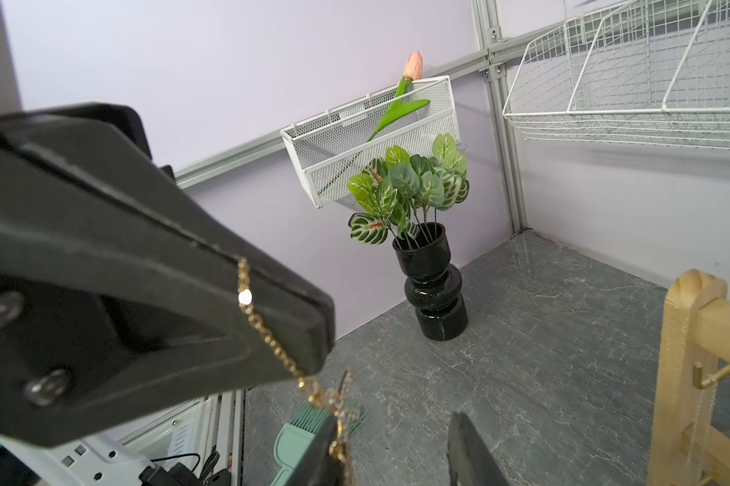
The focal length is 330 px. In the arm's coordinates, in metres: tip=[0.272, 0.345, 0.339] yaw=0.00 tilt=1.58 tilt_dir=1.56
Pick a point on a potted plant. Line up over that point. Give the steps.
Potted plant: at (408, 186)
Going straight down, the gripper lands at: (395, 435)
Error right in the image ≈ 0.006 m
Error up in the image ≈ 0.421 m
Image right, in the arm's axes = (cos(yaw), sin(yaw)) = (cos(0.00), sin(0.00)) = (1.000, 0.000)
Image up, in the arm's axes = (-sin(yaw), cos(yaw)) = (0.000, 1.000)
Move = error right × image right + error up × image up = 0.006 × (1.000, 0.000) + 0.421 × (0.000, 1.000) = (0.006, 0.421) m
Target = tip + move = (0.272, 0.345) + (0.006, 0.421) = (0.278, 0.766) m
Length of the move = √(0.006² + 0.421²) = 0.421 m
Lined up already (within 0.02 m)? 0.421 ≥ 0.02, so no
